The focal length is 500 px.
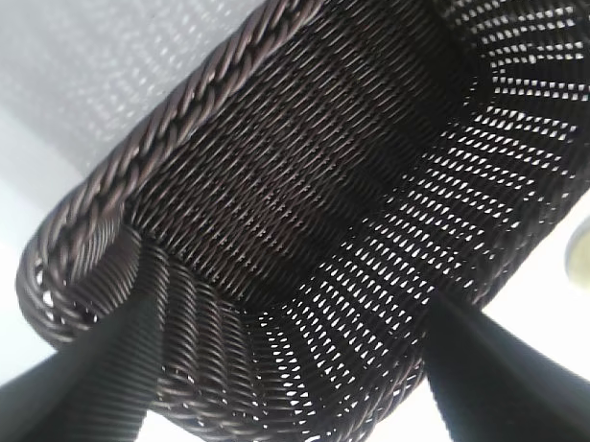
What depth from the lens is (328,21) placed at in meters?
0.296

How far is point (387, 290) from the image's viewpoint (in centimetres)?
30.5

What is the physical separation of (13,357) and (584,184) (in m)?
0.353

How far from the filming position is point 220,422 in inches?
8.95

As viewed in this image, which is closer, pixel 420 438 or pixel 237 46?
pixel 237 46

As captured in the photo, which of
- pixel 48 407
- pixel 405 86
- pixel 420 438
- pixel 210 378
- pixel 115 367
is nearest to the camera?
pixel 48 407

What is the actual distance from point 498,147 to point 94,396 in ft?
0.997

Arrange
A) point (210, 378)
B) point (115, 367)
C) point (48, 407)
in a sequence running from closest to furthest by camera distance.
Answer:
point (48, 407)
point (115, 367)
point (210, 378)

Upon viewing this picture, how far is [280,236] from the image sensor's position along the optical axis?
324 millimetres

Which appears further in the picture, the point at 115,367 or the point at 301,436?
the point at 301,436

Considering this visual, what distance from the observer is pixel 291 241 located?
0.328 meters

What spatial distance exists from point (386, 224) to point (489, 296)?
0.280 ft

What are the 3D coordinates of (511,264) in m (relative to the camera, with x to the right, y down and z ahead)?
(0.121, 0.024, 0.278)

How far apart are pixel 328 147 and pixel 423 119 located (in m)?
0.074

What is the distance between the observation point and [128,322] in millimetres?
101

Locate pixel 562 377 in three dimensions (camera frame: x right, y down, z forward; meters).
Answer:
(0.044, 0.026, 0.083)

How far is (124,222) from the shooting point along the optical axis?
0.933 feet

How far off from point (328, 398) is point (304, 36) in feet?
0.688

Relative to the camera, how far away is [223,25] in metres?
0.277

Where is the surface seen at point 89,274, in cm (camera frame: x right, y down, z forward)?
(-8.6, 2.3, 21.0)

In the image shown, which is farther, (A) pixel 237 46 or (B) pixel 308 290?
(B) pixel 308 290

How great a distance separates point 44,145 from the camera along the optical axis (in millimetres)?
266

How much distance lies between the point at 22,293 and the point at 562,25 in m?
0.301
